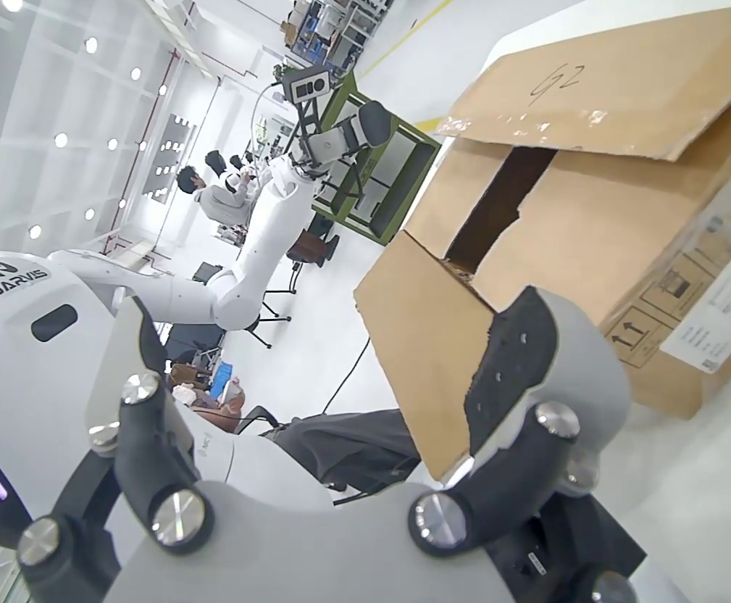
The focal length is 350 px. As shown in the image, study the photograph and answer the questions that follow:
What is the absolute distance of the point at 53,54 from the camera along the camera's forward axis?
3.531 meters

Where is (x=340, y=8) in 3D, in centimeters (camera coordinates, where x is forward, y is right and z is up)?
(521.6, -41.3, 473.8)

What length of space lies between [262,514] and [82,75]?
6437 mm

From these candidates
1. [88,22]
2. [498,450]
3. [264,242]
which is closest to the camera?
[498,450]

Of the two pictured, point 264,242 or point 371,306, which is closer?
point 371,306

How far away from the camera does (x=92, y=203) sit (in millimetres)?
5208

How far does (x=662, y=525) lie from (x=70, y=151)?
6.566m

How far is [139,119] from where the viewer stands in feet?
17.943

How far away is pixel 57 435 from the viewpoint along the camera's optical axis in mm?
286

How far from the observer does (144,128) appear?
5604mm

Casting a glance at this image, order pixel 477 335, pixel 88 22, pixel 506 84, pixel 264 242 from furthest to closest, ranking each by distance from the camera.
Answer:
pixel 88 22 > pixel 264 242 > pixel 506 84 > pixel 477 335

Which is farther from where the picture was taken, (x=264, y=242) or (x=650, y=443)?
(x=264, y=242)

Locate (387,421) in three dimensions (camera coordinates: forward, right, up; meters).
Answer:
(1.074, 0.052, -0.363)

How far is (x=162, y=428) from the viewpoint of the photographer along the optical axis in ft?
0.238

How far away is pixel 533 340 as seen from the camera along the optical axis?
0.087 metres

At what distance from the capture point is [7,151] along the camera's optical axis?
11.366 feet

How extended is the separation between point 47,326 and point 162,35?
7470 millimetres

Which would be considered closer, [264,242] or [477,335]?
[477,335]

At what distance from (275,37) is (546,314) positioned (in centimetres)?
713.2

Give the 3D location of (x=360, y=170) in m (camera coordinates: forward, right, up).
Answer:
(1.915, -0.052, 0.725)

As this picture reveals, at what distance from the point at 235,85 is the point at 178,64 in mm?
1096

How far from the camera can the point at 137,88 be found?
511.6cm

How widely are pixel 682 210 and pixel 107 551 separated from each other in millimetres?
273
